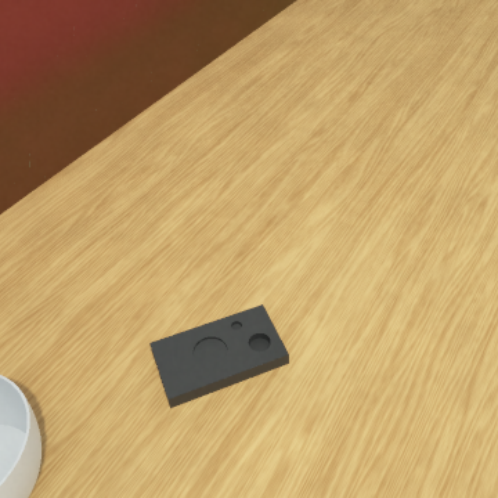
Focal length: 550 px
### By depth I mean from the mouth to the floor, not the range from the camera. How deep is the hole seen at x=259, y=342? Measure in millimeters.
Approximately 10 mm.

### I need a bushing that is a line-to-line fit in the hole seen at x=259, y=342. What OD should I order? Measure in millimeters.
Approximately 23 mm.

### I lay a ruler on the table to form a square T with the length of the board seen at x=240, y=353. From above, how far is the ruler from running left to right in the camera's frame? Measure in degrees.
Approximately 71 deg.

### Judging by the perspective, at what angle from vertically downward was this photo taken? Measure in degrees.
Approximately 43 deg.

